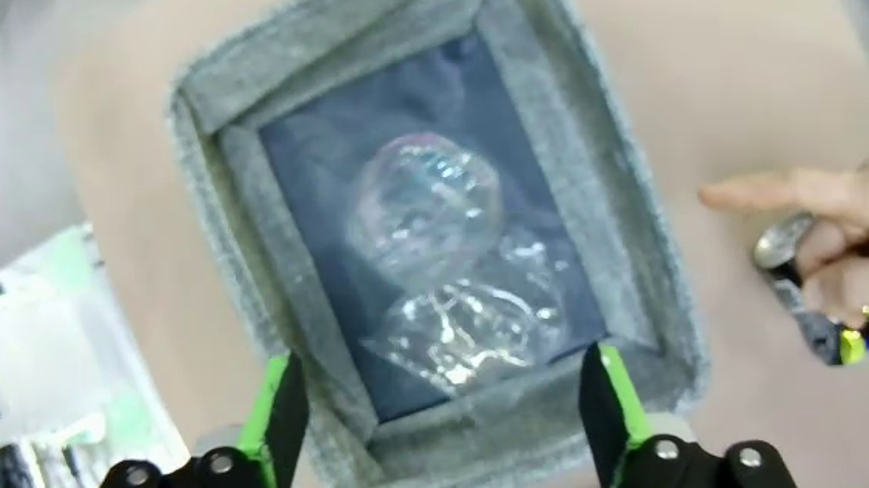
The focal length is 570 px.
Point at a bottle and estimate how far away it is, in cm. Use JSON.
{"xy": [424, 203], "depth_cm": 34.4}
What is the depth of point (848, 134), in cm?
32.8
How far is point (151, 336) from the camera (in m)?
0.374
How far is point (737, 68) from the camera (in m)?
0.337
